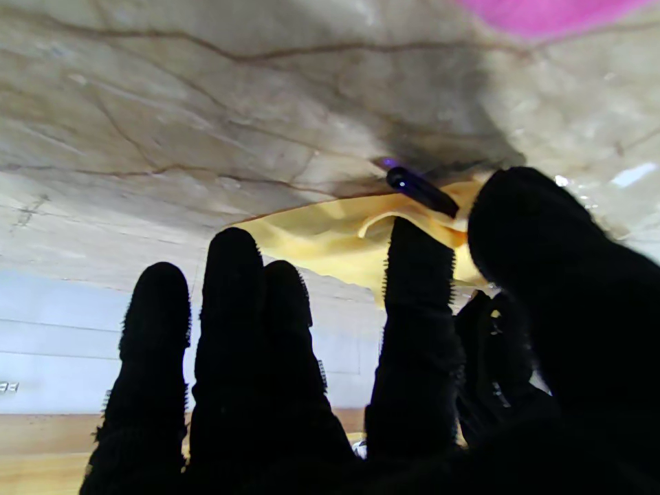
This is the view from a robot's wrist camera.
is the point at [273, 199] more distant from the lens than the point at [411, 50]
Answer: yes
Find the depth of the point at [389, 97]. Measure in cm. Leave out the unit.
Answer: 7.9
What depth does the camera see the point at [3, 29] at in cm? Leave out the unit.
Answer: 6.4
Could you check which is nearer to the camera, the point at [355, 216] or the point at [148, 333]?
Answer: point at [148, 333]
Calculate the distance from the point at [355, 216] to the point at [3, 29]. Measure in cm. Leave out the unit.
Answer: 9.8
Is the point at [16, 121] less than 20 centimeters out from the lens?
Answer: yes
